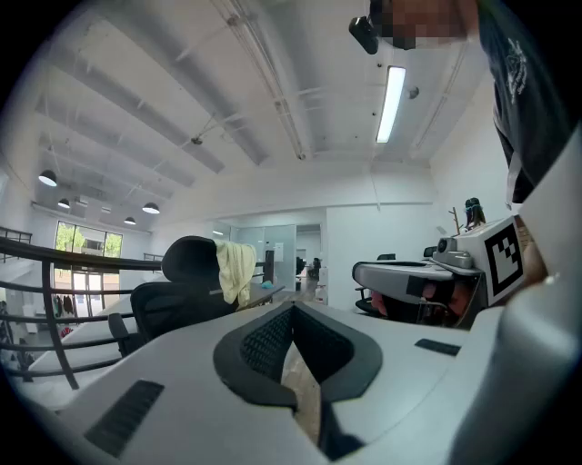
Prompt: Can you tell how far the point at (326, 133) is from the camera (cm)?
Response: Approximately 228.2 cm.

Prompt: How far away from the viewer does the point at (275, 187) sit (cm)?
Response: Estimated at 309.5 cm.

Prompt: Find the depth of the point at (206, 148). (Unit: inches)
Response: Its depth is about 106.6 in.

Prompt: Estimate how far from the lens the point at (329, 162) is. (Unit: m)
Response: It's 2.815 m away.

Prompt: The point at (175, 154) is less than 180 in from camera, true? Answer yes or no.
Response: Yes

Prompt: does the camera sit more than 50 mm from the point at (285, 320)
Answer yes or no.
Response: Yes

